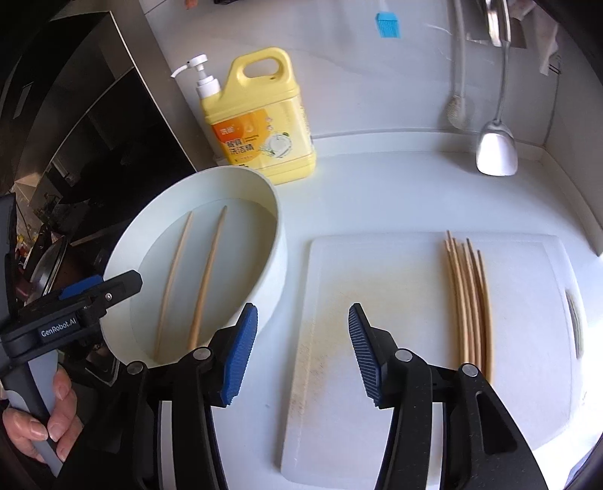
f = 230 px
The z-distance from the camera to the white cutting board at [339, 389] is 18.4 centimetres.
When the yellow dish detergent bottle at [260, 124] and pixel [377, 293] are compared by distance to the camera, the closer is pixel [377, 293].
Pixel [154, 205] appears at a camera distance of 32.2 centimetres.
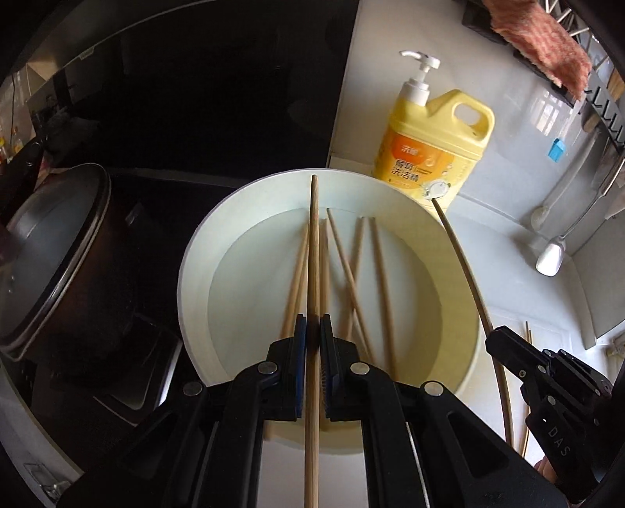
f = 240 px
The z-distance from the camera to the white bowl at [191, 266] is 19.2 centimetres.
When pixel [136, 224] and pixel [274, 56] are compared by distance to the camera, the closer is pixel [274, 56].
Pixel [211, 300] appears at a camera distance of 22.5 centimetres.
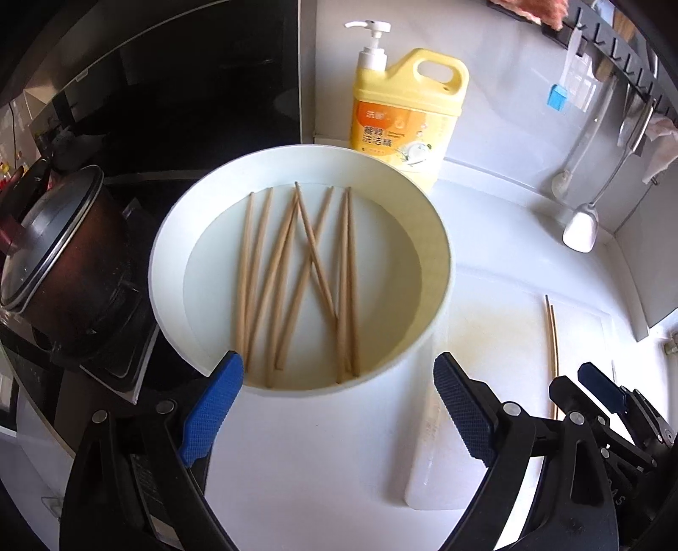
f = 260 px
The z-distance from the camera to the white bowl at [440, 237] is 23.7 centimetres.
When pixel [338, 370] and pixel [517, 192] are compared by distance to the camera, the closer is pixel [338, 370].
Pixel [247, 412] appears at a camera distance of 21.2 centimetres.
